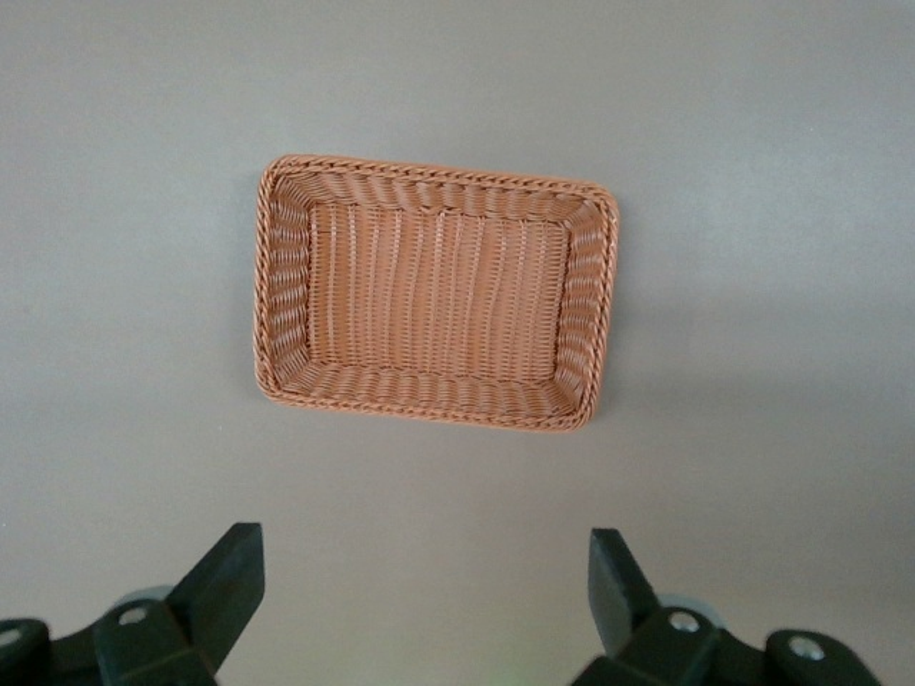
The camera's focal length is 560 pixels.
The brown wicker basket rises 2.5 inches from the table.
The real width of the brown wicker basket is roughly 9.5 inches.
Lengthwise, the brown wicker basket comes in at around 13.6 inches.
